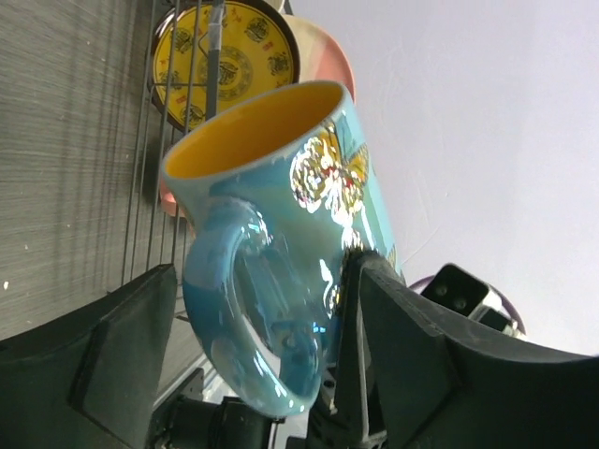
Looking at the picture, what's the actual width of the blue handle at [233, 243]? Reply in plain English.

4.0cm, roughly.

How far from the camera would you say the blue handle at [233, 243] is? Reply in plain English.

Roughly 12.6cm from the viewpoint.

